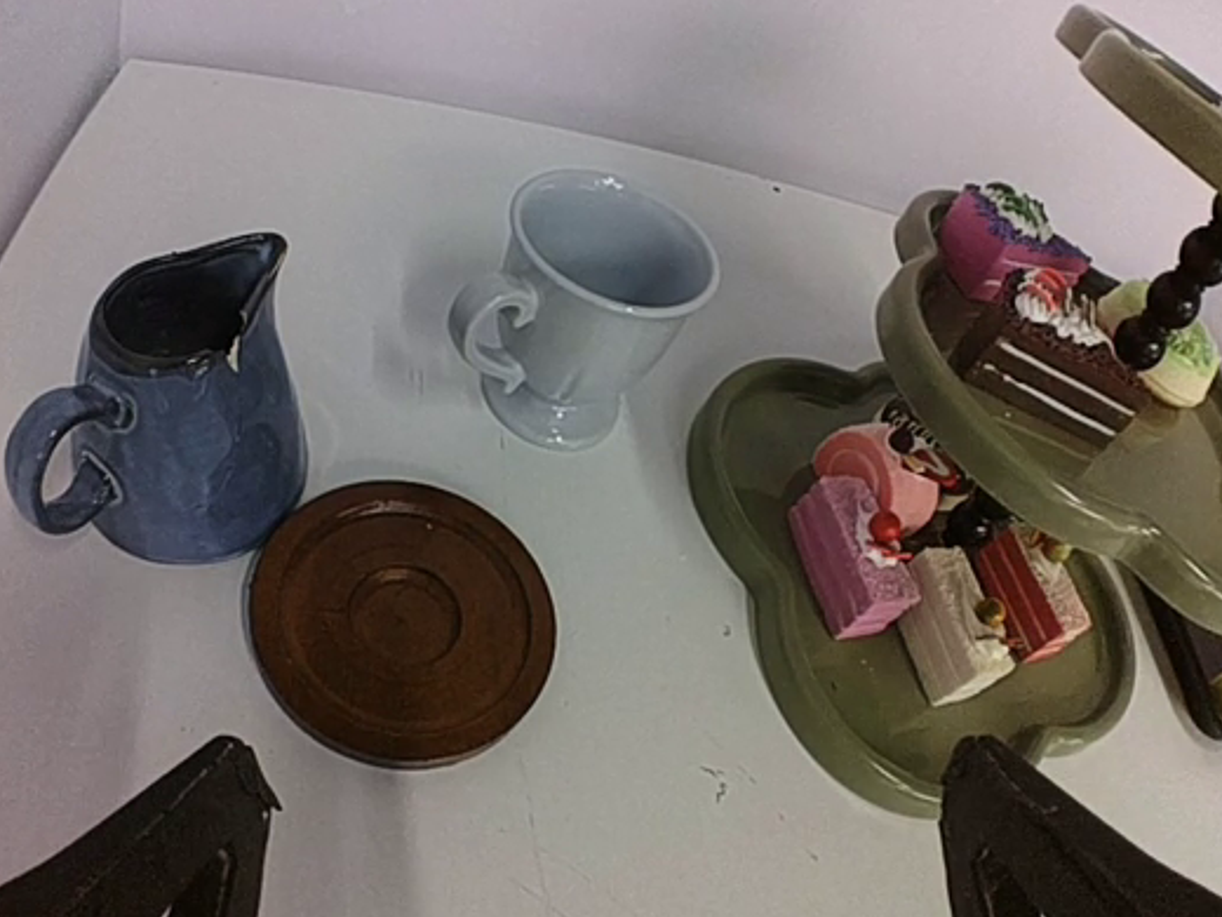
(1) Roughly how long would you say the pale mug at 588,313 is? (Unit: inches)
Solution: Maybe 4.7 in.
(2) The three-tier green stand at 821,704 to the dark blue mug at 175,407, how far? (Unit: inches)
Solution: 10.1 in or so.
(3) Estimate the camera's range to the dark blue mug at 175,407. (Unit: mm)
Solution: About 217 mm from the camera.
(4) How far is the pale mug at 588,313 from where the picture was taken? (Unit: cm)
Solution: I'd say 28.8 cm.
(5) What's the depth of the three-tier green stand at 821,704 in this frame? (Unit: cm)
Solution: 29.1 cm from the camera.
